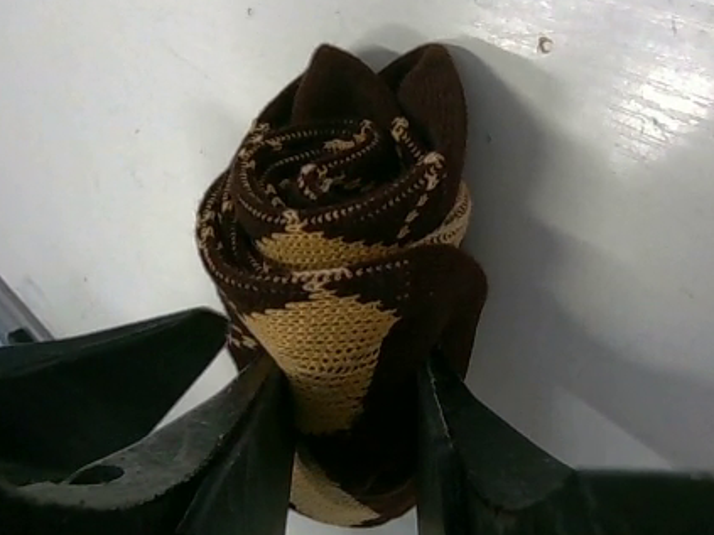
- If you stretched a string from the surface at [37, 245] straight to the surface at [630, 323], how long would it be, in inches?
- 13.9 inches
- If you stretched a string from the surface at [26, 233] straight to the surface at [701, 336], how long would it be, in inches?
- 14.9 inches
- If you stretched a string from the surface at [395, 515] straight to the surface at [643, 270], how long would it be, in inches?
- 2.9 inches
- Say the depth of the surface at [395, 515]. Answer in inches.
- 5.8 inches
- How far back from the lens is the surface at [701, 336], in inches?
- 4.6 inches
